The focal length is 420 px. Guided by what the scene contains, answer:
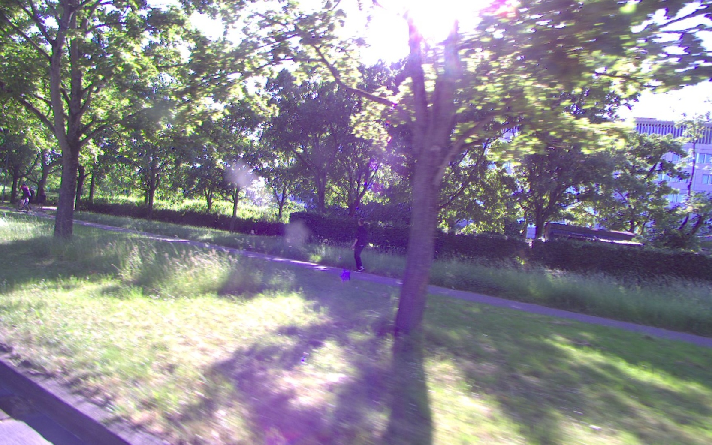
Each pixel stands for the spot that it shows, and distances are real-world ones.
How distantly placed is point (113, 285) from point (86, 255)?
2.56 m

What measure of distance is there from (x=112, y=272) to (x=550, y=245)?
2016cm

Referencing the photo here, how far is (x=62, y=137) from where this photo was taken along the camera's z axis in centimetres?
1075

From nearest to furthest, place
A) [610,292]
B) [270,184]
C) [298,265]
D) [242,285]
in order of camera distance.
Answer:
[242,285] → [610,292] → [298,265] → [270,184]

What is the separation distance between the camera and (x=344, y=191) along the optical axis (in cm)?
4095

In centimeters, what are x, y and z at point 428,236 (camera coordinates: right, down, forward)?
(98, 18, 578)

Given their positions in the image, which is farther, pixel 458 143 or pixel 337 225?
pixel 337 225

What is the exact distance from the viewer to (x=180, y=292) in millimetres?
6802

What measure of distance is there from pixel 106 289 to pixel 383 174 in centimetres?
3664

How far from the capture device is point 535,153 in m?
7.07

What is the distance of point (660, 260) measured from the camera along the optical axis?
2057 centimetres

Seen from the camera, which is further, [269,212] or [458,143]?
[269,212]

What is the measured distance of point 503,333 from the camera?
7329mm

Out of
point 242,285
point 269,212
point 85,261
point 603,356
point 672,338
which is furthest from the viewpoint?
point 269,212

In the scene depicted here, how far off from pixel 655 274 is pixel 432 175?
2010 cm

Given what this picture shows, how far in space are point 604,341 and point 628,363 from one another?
3.24ft

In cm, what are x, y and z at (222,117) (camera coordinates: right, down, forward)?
(-257, -195, 816)

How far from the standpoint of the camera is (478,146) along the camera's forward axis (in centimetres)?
594

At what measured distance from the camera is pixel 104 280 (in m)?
7.21

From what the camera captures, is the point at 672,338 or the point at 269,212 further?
the point at 269,212

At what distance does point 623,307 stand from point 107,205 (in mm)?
44032

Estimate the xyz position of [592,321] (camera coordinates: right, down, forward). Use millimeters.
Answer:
(5788, 2345, 10425)

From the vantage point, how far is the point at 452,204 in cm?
3452
